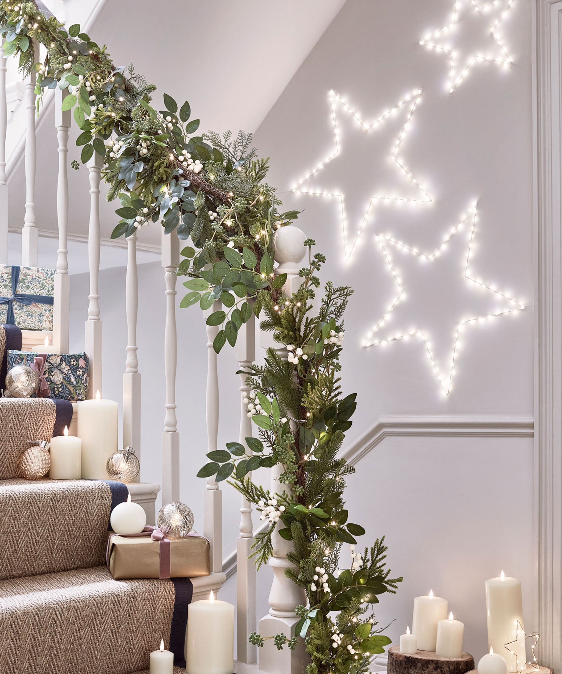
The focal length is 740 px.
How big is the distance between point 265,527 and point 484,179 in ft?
4.51

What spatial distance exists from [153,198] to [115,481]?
0.62m

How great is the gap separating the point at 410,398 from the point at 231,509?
1.05 m

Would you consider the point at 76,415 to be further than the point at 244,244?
Yes

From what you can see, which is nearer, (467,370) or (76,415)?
(76,415)

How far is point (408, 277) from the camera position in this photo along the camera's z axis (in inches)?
102

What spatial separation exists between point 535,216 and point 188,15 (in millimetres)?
1355

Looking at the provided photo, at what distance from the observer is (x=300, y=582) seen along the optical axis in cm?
137

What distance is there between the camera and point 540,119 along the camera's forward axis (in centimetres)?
232

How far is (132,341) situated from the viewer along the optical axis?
5.62 ft

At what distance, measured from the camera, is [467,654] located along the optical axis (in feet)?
6.93

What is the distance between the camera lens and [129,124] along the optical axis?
1594mm

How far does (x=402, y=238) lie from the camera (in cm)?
262

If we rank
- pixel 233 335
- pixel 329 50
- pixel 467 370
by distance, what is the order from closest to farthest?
pixel 233 335 → pixel 467 370 → pixel 329 50

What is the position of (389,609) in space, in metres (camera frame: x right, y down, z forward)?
(0.37, 0.94, 2.52)

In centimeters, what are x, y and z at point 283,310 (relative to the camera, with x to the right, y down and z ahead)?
(0, -5, 143)

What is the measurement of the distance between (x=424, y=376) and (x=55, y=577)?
1.50 meters

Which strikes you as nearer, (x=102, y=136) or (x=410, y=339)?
(x=102, y=136)

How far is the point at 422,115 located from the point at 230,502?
174 cm

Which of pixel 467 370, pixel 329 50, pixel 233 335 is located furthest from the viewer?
pixel 329 50

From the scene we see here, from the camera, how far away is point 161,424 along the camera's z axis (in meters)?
3.65

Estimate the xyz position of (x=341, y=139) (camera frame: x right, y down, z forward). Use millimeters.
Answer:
(228, -751, 2813)

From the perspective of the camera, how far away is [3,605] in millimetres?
1163
